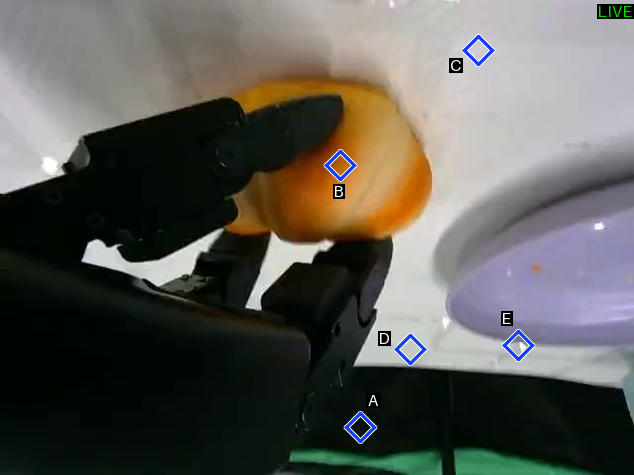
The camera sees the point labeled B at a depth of 4.4 inches.
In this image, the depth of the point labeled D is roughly 16.9 inches.
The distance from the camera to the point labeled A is 29.4 inches.
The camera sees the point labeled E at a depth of 15.5 inches.
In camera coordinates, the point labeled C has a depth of 4.8 inches.
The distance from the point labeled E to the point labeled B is 14.4 inches.
